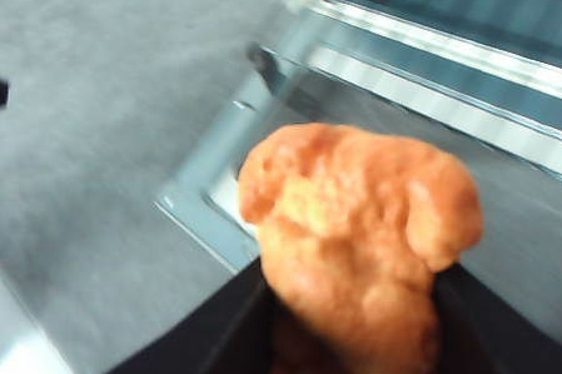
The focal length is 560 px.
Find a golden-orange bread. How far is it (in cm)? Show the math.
Pixel: (359, 212)
Opposite edges: (314, 333), (385, 135)
Apparent span = √((385 - 314)² + (333 - 135)²) = 210 px
True span ≈ 3.6 cm
Depth = focal length × true span / apparent span = 560 × 3.6 / 210 = 9.6 cm
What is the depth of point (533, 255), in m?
0.290
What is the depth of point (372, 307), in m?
0.091
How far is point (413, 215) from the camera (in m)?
0.094
